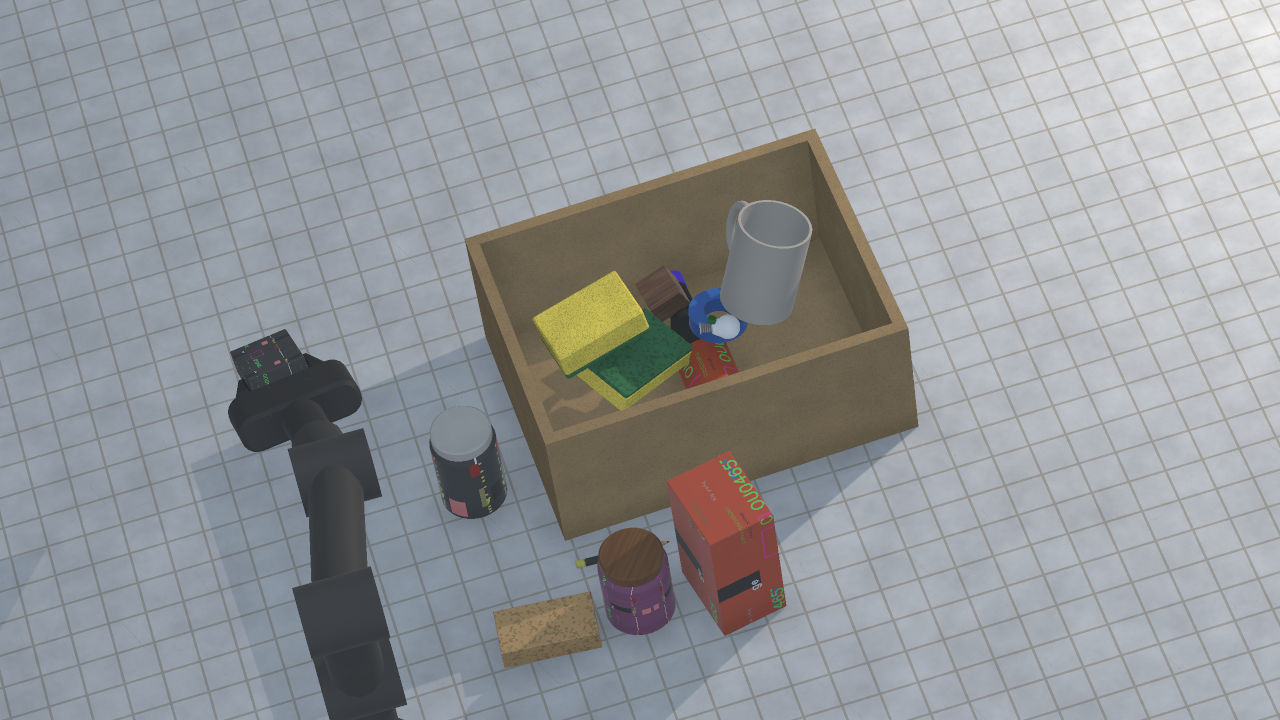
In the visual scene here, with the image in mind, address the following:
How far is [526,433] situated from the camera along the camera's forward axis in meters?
5.067

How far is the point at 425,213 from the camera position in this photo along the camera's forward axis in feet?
17.445

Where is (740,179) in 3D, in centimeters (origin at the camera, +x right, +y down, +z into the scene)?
(10.9, -19.6, 511.2)

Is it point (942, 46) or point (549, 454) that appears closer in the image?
point (549, 454)

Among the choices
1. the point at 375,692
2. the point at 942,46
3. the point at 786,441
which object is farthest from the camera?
the point at 942,46

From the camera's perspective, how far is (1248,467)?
4.975 meters

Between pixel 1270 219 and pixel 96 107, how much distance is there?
53.72 inches

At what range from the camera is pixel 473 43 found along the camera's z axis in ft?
17.947

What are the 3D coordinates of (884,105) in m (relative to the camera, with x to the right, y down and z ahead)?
(0.277, -0.289, 5.343)

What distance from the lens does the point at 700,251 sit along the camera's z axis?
16.999 ft

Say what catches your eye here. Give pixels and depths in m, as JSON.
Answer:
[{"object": "sponge", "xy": [639, 365], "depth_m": 5.021}, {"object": "box", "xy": [547, 629], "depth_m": 4.910}]

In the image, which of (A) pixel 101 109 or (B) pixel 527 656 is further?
(A) pixel 101 109

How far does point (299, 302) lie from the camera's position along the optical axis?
5.257 meters

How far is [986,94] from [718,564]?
792 millimetres

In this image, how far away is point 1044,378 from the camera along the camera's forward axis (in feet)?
16.658

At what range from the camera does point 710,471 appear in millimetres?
4844

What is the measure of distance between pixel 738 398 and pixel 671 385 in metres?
0.213

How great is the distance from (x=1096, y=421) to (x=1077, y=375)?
0.066m
